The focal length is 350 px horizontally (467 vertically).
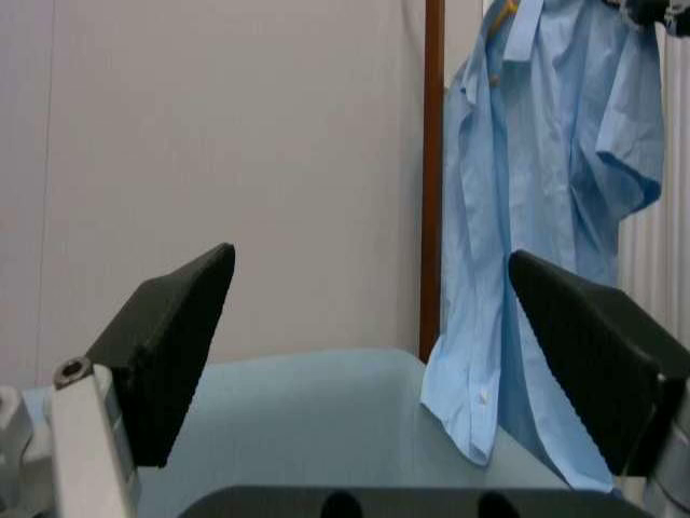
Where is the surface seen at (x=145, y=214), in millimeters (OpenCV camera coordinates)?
(-281, -52, 495)

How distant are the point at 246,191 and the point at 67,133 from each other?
0.249m

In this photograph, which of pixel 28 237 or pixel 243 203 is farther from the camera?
pixel 243 203

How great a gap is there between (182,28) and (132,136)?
0.508 feet

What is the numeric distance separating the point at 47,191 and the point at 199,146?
0.657 ft

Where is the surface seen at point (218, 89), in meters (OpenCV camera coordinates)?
(-0.203, -0.214, 0.571)

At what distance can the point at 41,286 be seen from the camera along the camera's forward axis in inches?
16.38

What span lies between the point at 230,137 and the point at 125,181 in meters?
0.171

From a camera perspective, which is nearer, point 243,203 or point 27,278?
point 27,278

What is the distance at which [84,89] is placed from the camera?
17.61 inches

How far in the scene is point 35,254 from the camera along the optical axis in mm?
412

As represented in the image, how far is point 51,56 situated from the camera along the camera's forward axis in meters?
0.425

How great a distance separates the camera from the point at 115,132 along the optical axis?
0.471 metres

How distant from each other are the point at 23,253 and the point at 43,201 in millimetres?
51

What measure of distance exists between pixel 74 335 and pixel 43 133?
0.190m

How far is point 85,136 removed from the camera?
44.8 cm

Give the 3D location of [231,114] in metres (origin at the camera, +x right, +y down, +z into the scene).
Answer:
(-0.186, -0.187, 0.586)

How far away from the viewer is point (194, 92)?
0.544 m

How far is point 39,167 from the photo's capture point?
16.35 inches

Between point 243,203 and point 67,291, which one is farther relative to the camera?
point 243,203

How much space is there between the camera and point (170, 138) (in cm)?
51.9
